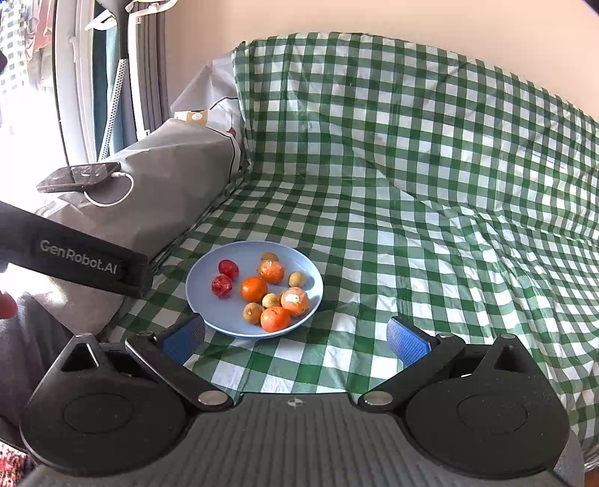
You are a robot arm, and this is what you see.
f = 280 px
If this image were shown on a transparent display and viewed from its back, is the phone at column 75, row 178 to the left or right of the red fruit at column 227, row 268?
Right.
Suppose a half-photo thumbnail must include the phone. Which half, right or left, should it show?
Left.
